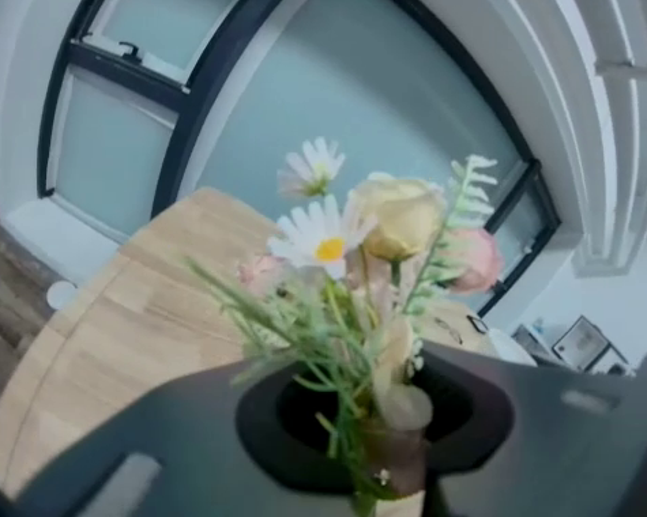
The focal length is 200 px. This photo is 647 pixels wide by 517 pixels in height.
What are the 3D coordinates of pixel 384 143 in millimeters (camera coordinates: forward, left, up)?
(850, -274, 545)

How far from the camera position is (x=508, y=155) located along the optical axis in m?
0.900

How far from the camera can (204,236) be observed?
0.417 metres

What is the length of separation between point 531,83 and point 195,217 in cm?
133.5

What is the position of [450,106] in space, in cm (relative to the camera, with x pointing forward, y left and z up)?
(74.8, -61.0, 77.2)

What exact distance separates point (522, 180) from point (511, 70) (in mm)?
797

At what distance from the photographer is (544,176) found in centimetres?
90.3

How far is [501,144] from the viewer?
2.818ft

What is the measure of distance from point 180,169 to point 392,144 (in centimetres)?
96.1

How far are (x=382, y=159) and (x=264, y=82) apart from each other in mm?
627

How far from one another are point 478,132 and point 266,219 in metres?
1.202

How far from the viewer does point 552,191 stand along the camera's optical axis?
3.122 feet

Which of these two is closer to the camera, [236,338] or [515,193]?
[236,338]

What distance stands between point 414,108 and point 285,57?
0.620 metres

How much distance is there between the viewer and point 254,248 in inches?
19.06

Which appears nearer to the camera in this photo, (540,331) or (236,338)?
(236,338)

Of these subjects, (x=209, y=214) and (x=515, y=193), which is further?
(x=515, y=193)

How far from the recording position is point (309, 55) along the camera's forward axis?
62.2 cm

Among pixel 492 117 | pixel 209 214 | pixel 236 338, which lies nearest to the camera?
pixel 236 338

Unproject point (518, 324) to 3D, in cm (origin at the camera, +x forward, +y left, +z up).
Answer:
(166.9, -215.7, -82.9)

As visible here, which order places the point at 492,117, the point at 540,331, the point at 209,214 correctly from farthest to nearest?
the point at 540,331 → the point at 492,117 → the point at 209,214

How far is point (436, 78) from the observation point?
67.0 centimetres

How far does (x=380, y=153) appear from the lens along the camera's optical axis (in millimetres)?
876
